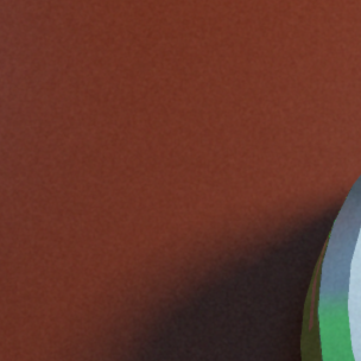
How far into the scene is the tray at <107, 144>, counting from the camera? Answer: 19.5cm
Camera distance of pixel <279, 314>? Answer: 18.2cm
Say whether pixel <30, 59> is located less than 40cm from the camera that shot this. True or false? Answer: True
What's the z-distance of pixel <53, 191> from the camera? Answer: 19.1cm
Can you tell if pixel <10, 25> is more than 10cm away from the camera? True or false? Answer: True
